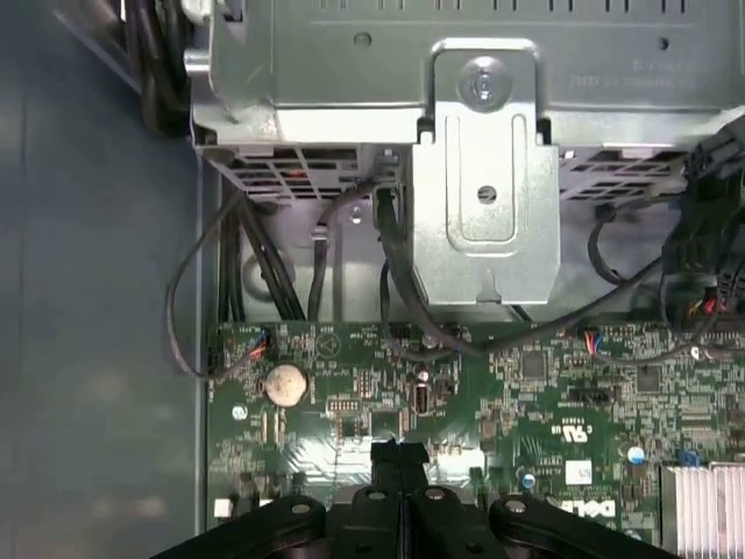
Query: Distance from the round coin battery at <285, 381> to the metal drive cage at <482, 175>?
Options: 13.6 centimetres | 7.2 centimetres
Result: 13.6 centimetres
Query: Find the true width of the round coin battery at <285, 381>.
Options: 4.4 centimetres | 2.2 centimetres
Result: 2.2 centimetres
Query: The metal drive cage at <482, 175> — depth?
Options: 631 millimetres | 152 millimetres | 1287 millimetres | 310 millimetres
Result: 152 millimetres
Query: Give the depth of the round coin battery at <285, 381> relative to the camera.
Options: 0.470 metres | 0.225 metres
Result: 0.225 metres
